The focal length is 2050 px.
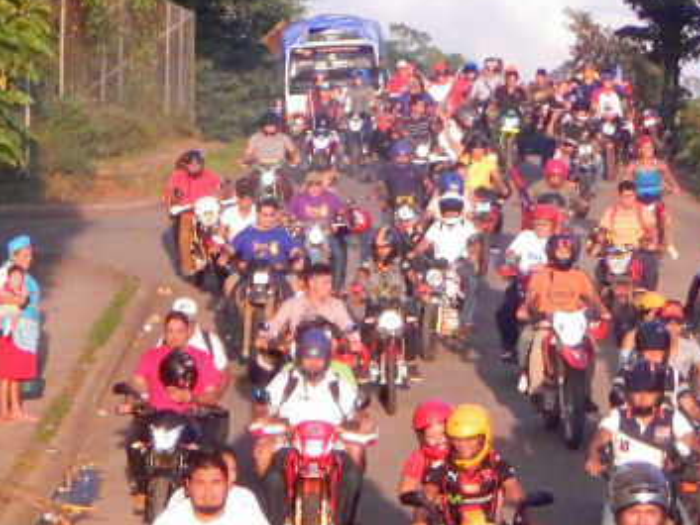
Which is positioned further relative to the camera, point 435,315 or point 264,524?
point 435,315

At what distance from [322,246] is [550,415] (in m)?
4.31

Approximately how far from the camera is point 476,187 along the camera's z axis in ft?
85.5

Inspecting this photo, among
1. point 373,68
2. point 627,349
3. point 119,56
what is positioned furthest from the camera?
point 373,68

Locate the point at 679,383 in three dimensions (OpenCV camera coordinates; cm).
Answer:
(207, 76, 1278)

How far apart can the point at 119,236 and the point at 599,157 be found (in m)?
8.31

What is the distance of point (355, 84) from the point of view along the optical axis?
41.3 m

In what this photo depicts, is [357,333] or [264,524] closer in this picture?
[264,524]

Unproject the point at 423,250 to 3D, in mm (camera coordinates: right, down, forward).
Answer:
(725, -118, 20208)

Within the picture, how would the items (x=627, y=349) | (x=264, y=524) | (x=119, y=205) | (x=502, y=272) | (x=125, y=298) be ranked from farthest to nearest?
1. (x=119, y=205)
2. (x=125, y=298)
3. (x=502, y=272)
4. (x=627, y=349)
5. (x=264, y=524)

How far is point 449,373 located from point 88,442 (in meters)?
4.29

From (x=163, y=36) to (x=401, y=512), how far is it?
2868 centimetres

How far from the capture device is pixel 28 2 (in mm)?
12608

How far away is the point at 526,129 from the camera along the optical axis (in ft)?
123

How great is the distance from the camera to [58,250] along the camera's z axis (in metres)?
26.6

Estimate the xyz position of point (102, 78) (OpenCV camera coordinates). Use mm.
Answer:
(-4670, -3478, 38878)

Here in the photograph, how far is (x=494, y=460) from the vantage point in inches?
409

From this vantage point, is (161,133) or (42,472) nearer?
(42,472)

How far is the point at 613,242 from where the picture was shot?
20807 millimetres

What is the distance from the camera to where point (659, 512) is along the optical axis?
25.9ft

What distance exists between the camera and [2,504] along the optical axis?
45.4 feet

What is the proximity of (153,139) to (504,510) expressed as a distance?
26.0 m

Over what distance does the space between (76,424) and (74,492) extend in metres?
1.93
